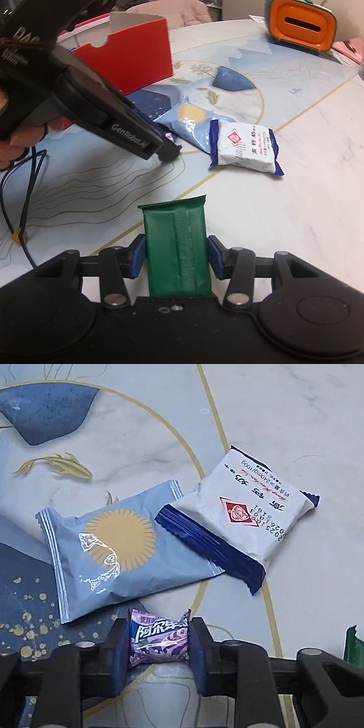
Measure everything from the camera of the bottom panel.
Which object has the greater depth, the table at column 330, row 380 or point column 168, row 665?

table at column 330, row 380

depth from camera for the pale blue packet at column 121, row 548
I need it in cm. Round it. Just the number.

17

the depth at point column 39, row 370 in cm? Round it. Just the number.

26

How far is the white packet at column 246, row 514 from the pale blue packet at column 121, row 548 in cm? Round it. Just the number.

7

